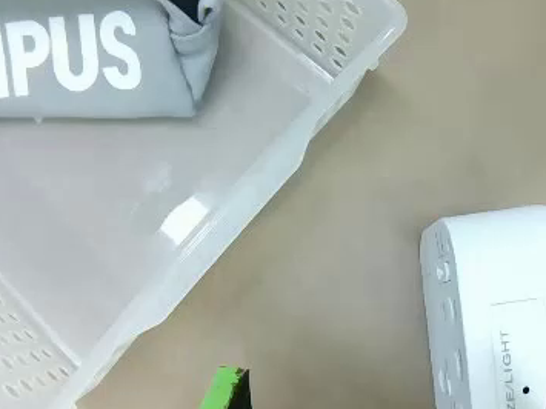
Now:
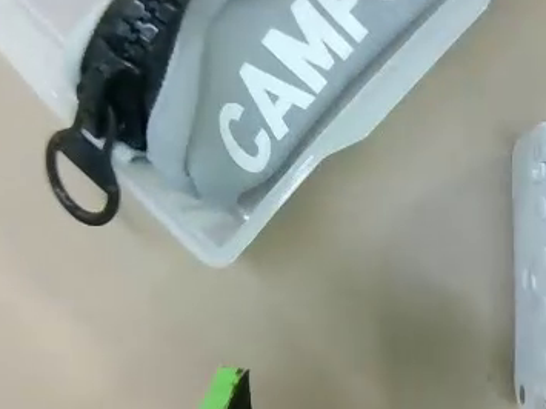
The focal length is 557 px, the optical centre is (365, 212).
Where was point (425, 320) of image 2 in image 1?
out of view
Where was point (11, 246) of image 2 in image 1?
out of view
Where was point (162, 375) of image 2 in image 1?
out of view
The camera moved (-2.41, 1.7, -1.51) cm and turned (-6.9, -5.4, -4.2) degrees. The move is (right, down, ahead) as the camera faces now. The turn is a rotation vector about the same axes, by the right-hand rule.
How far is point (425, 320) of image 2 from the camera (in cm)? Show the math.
Match in image 1: out of view, so can't triangulate
Depth ≈ 27.4 cm
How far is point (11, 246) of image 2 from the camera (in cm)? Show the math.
Match in image 1: out of view, so can't triangulate
Depth ≈ 26.8 cm
